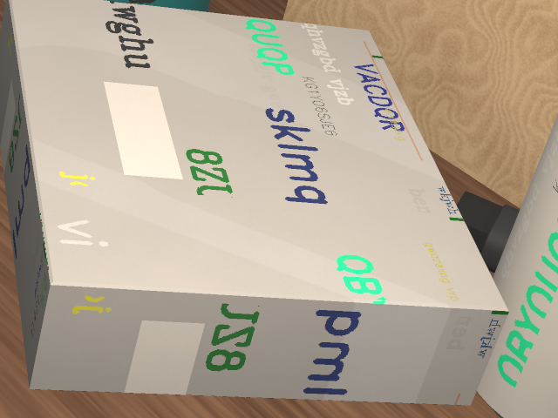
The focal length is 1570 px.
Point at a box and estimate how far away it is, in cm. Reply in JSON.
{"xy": [230, 212], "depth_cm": 48.7}
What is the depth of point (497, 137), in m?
0.605
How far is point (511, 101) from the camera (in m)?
0.596
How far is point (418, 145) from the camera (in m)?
0.548
